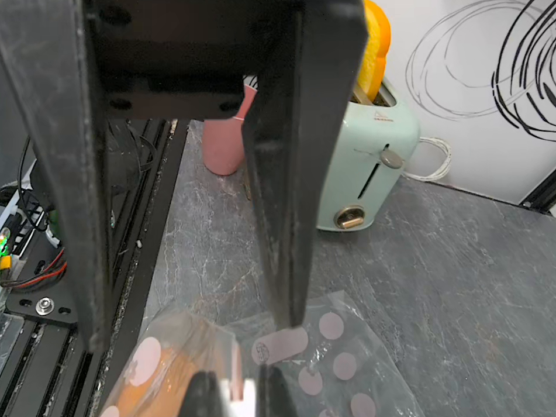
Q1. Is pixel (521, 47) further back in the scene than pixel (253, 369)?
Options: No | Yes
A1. Yes

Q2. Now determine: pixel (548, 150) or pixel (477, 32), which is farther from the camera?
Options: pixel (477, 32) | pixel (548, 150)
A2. pixel (548, 150)

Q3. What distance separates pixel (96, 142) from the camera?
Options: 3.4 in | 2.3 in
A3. 3.4 in

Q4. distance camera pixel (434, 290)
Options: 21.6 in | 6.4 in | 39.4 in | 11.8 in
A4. 21.6 in

